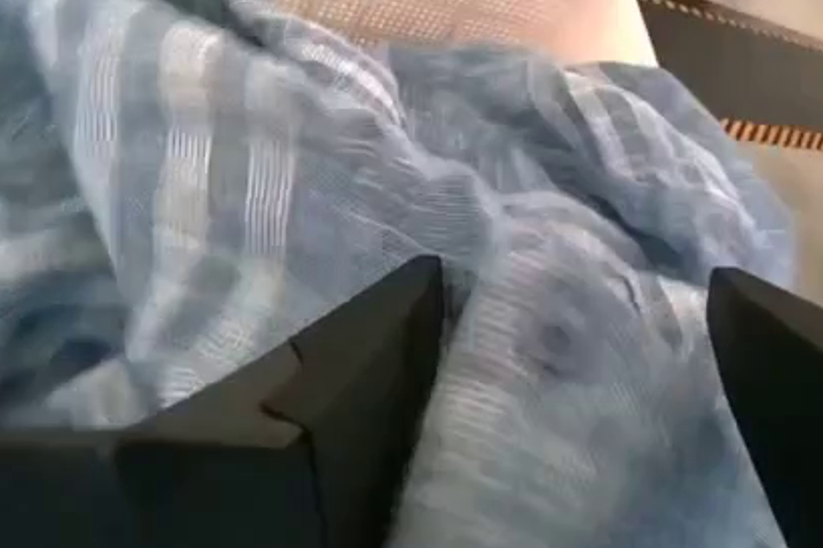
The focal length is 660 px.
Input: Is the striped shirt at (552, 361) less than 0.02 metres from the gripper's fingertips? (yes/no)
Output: yes
